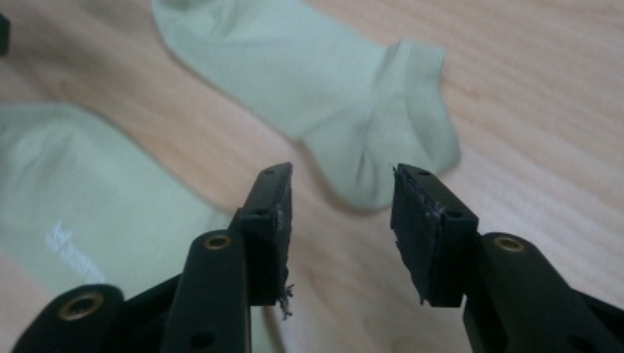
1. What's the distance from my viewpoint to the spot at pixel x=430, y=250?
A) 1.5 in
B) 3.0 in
B) 3.0 in
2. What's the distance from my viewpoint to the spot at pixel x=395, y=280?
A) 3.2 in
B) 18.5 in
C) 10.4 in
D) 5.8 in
D) 5.8 in
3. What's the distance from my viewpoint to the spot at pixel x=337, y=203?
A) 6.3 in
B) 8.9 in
A) 6.3 in
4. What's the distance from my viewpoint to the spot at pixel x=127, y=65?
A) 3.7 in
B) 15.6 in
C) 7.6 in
C) 7.6 in
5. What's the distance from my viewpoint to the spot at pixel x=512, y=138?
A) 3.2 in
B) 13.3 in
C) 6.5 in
C) 6.5 in
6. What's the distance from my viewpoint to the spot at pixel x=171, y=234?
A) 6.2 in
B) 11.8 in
A) 6.2 in
